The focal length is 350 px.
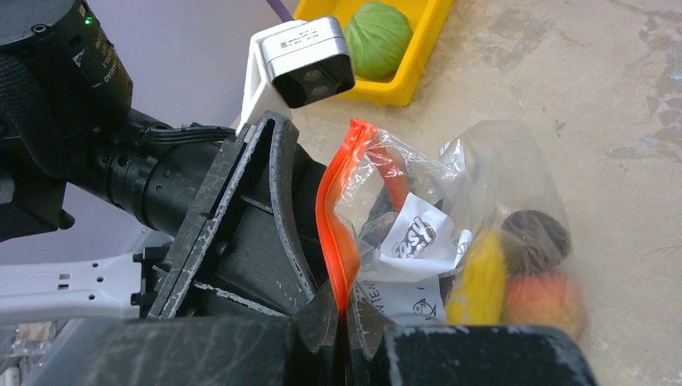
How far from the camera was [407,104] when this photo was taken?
1.540 ft

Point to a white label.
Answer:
[418,237]

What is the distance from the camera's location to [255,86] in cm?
17.5

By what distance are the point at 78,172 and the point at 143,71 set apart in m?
0.45

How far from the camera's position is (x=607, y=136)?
34.5 centimetres

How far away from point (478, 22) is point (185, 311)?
49.0cm

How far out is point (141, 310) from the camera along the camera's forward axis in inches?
14.18

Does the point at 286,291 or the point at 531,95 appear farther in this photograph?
the point at 531,95

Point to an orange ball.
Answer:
(543, 297)

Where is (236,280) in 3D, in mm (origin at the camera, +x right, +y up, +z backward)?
(-47, -35, -148)

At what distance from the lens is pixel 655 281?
11.51 inches

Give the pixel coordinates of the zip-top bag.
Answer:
[482, 185]

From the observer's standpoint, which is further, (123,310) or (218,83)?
(218,83)

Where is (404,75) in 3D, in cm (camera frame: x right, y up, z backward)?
(7.0, 14.6, -41.8)

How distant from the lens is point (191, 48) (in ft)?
1.87

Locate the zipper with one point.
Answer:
[329, 209]

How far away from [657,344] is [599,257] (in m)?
0.08

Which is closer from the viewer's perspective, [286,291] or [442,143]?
[286,291]

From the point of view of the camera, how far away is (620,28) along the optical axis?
0.37 m

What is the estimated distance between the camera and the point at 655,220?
12.03 inches

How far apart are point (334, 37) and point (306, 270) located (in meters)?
0.12
